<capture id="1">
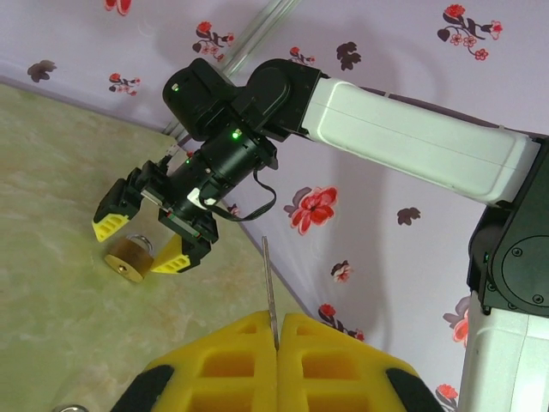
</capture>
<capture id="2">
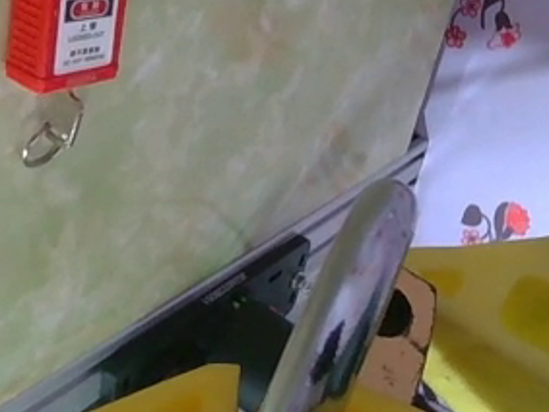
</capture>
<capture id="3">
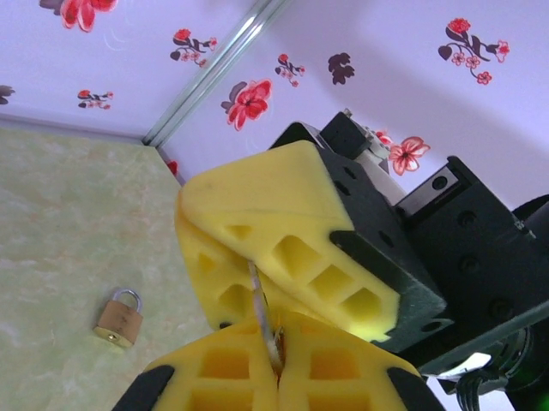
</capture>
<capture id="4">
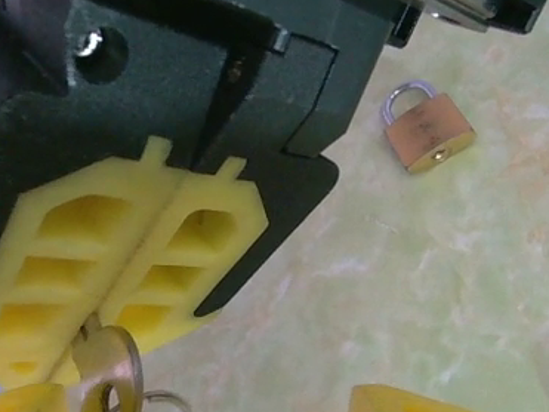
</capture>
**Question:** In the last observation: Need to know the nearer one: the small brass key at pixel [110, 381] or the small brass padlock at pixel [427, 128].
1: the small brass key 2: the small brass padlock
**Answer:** 1

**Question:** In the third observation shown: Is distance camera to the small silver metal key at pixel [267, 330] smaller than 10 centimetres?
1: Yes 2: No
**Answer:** 1

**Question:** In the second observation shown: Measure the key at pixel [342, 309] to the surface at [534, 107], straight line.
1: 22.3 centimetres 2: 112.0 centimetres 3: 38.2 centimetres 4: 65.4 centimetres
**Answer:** 4

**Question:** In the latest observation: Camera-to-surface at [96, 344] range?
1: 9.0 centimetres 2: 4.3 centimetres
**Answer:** 1

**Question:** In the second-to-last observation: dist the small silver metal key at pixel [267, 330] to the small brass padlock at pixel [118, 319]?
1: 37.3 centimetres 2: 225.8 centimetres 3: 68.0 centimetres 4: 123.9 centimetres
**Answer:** 1

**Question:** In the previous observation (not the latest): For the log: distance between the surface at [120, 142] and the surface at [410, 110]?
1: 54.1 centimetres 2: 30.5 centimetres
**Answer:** 1

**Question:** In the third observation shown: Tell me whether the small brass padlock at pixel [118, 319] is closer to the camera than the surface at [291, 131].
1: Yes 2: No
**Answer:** 2

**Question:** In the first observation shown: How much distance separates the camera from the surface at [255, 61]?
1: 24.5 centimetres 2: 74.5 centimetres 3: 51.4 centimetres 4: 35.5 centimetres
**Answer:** 2

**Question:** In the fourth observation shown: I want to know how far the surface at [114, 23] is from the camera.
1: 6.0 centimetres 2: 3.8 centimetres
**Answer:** 1

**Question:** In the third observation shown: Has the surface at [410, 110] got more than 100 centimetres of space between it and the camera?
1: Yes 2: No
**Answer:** 2

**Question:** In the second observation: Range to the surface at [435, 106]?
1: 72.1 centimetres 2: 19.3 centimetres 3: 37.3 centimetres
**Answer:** 1

